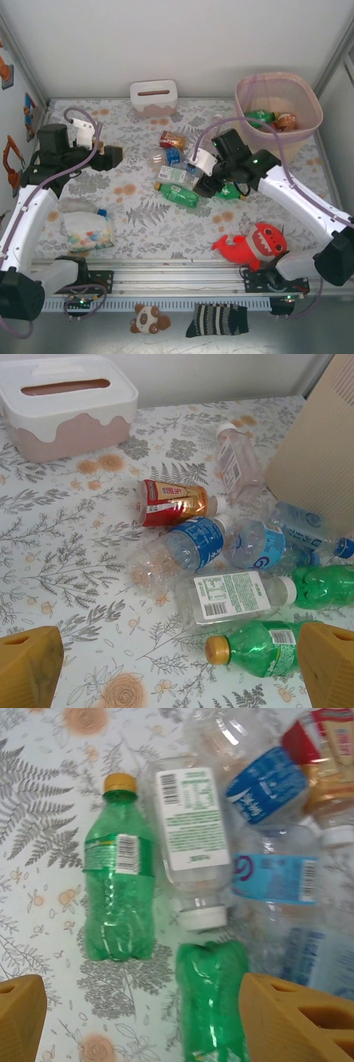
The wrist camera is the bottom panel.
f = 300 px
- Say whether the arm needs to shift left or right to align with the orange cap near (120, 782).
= left
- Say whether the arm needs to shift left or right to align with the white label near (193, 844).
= right
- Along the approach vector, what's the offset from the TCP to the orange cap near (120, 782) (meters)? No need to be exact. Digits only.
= 0.20
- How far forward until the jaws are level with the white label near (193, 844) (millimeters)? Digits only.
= 176
